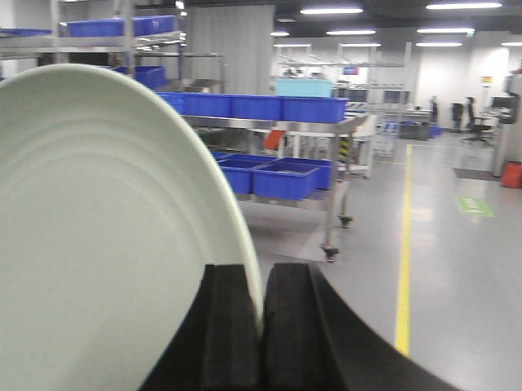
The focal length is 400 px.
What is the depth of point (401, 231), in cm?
296.4
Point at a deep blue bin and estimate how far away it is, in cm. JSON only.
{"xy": [327, 110], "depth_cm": 239.3}
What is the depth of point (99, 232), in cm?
17.7
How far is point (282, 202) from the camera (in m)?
2.484
